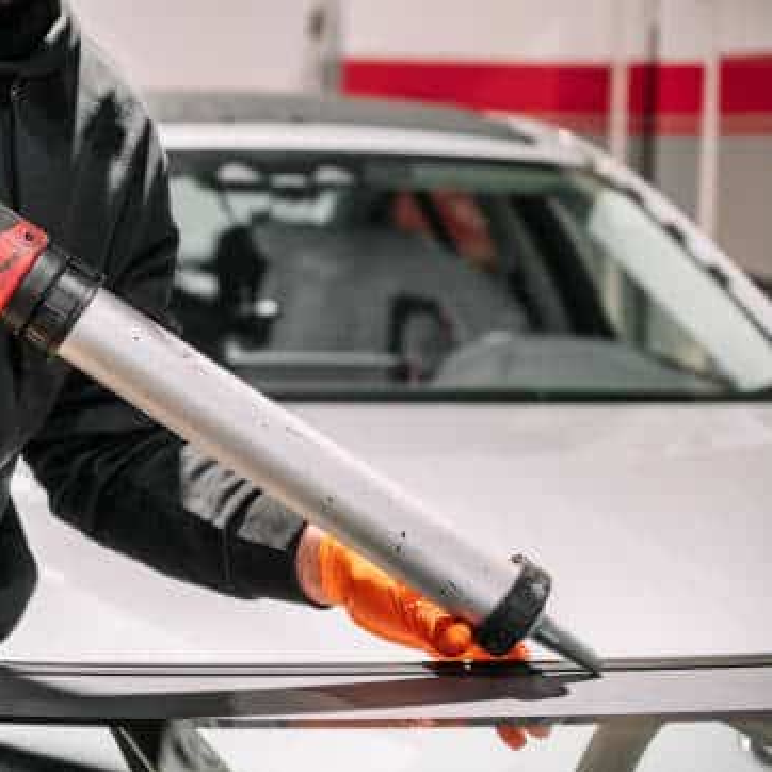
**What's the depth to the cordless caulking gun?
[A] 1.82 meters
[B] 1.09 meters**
A

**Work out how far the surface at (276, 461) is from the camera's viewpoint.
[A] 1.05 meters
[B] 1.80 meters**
B

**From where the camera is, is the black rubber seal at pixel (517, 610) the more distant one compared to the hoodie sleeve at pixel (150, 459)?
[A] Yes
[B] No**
B

